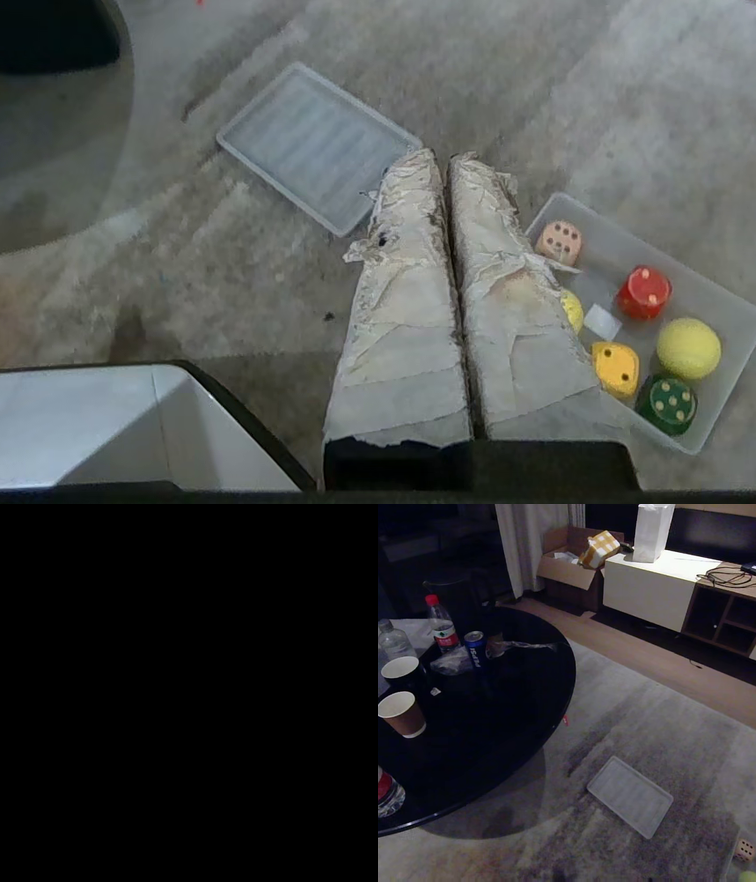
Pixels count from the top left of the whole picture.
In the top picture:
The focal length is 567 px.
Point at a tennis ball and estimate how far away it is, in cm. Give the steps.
Pixel: (687, 349)
Edge pixels: (675, 374), (703, 323)
Apparent span = √((703 - 675)² + (374 - 323)²) = 58 px
Physical span ≈ 6.5 cm
Depth = focal length · physical span / apparent span = 567 · 6.5 / 58 = 63.5 cm
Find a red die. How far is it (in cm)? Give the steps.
Pixel: (644, 292)
Edge pixels: (629, 317), (659, 271)
Apparent span = √((659 - 629)² + (317 - 271)²) = 55 px
Physical span ≈ 6.4 cm
Depth = focal length · physical span / apparent span = 567 · 6.4 / 55 = 66.0 cm
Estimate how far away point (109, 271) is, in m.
0.791
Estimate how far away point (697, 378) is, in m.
0.615
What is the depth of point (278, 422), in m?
0.676
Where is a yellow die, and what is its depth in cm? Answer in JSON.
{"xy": [616, 369], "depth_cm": 61.0}
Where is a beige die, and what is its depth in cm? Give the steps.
Pixel: (559, 241)
Edge pixels: (540, 231), (581, 251)
Apparent span = √((581 - 540)² + (251 - 231)²) = 46 px
Physical span ≈ 5.2 cm
Depth = focal length · physical span / apparent span = 567 · 5.2 / 46 = 64.1 cm
